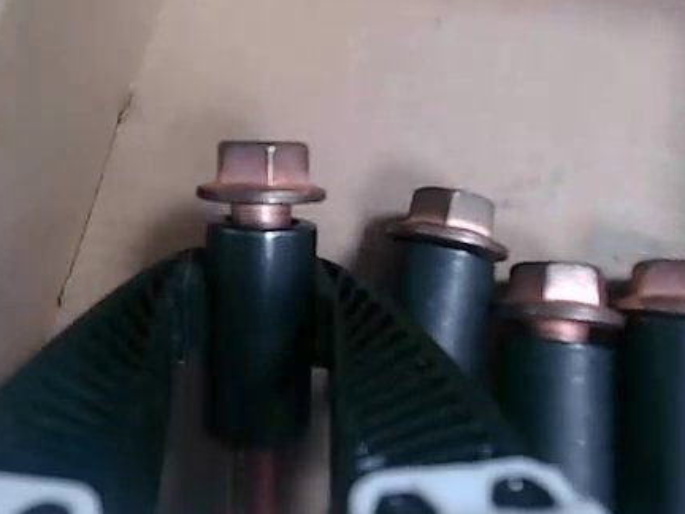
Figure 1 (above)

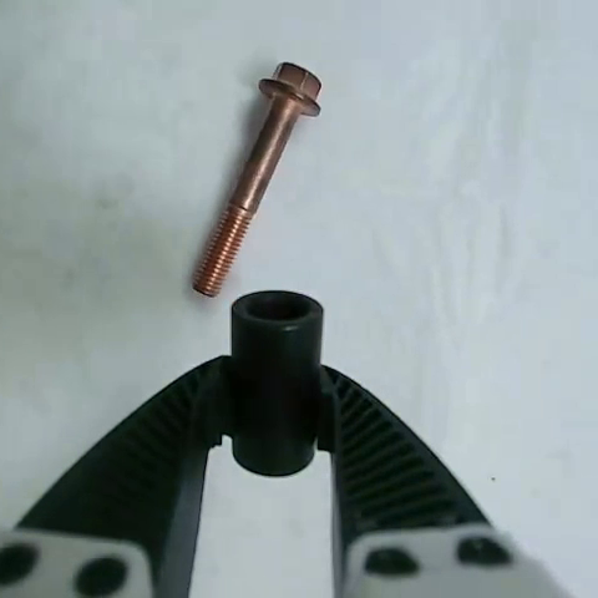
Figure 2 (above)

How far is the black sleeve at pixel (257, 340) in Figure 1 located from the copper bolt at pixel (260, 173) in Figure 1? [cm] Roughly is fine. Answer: Between the black sleeve at pixel (257, 340) in Figure 1 and the copper bolt at pixel (260, 173) in Figure 1, the distance is 3 centimeters.
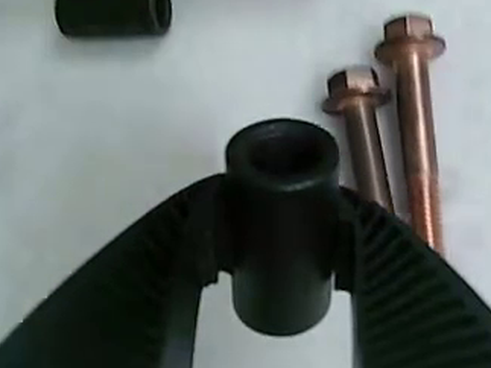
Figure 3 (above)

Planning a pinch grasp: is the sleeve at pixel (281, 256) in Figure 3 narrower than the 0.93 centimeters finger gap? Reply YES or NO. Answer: NO
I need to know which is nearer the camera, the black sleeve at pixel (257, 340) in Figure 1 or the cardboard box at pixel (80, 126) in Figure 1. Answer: Between the black sleeve at pixel (257, 340) in Figure 1 and the cardboard box at pixel (80, 126) in Figure 1, the one that comes first in depth is the black sleeve.
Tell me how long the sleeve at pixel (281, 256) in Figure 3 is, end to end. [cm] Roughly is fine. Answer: Lengthwise, the sleeve at pixel (281, 256) in Figure 3 comes in at around 4 centimeters.
